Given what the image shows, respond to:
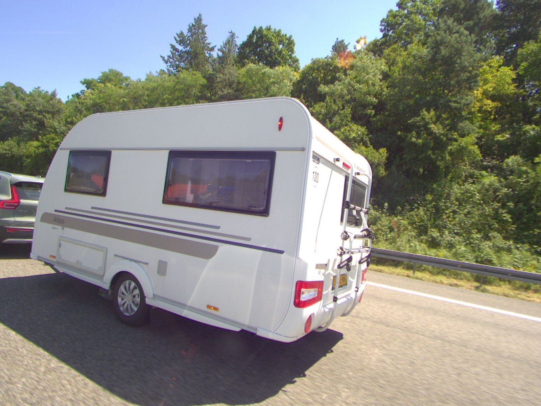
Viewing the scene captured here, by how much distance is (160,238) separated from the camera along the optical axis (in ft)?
11.6

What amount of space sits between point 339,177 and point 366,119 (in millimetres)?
482

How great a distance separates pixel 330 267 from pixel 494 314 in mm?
6553

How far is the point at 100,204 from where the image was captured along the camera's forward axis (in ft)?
13.7

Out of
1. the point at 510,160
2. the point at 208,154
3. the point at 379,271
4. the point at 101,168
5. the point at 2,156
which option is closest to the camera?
the point at 379,271

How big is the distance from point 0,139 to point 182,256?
54.3m

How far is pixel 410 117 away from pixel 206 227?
6.59ft

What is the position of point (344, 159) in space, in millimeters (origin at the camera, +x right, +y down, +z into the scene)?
(585, -328, 2673)

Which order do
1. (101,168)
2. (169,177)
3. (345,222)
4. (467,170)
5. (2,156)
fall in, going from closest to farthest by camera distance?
(345,222), (169,177), (101,168), (467,170), (2,156)

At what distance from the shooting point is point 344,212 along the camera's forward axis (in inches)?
109

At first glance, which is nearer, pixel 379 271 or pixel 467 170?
pixel 379 271

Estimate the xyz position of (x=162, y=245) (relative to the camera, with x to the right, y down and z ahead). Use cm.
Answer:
(-118, 44, 357)

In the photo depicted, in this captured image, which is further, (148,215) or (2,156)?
(2,156)

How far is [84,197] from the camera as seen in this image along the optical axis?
437 centimetres

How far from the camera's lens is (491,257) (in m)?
13.0

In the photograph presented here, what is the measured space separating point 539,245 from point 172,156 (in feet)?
50.9

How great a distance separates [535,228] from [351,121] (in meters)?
15.0

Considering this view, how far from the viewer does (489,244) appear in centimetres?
1359

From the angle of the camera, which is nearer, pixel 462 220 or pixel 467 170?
pixel 462 220

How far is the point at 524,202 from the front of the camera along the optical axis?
1531 cm

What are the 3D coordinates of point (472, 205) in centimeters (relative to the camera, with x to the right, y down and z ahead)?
(929, 12, 1568)

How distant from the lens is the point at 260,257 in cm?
296

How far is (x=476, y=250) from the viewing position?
45.8 feet
